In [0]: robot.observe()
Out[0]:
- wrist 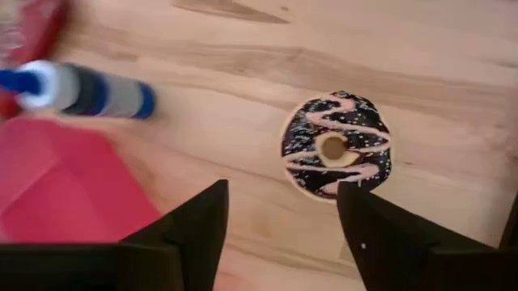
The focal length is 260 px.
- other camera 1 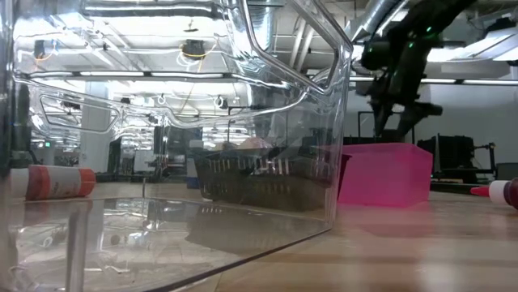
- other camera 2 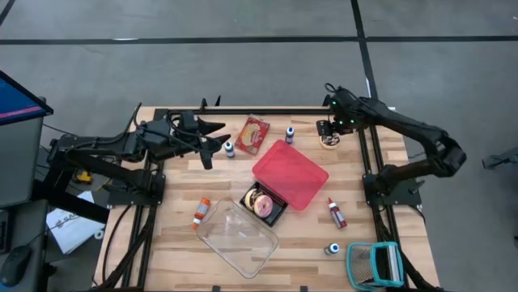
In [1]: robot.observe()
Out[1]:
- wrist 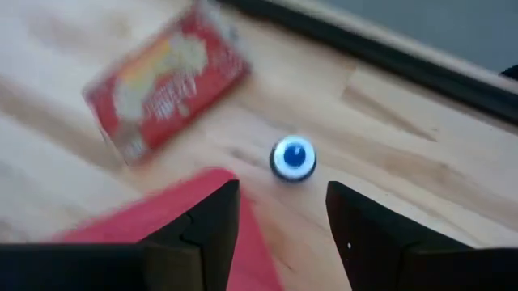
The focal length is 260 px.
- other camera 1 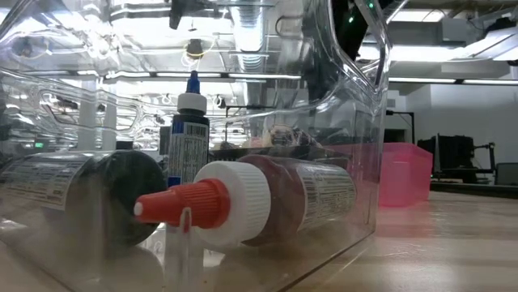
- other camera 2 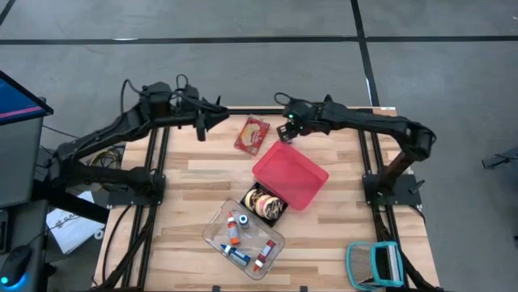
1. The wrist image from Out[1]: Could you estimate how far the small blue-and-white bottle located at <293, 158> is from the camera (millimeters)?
I'd say 172 millimeters.
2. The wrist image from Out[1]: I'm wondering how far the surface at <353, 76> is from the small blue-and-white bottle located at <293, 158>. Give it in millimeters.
Approximately 158 millimeters.
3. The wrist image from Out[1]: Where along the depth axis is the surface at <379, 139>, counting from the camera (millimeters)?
The depth is 268 millimeters.
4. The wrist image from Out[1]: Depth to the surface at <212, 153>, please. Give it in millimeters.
I'd say 278 millimeters.
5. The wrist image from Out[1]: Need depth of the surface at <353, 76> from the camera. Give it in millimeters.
The surface at <353, 76> sits about 281 millimeters away.
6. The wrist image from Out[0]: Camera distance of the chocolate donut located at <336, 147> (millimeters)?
The depth is 181 millimeters.
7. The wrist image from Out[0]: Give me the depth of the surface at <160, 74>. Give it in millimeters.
The surface at <160, 74> sits about 238 millimeters away.
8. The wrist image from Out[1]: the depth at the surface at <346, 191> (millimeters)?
It's roughly 94 millimeters from the lens.
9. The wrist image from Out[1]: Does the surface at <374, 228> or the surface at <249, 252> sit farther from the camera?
The surface at <249, 252> lies farther out.
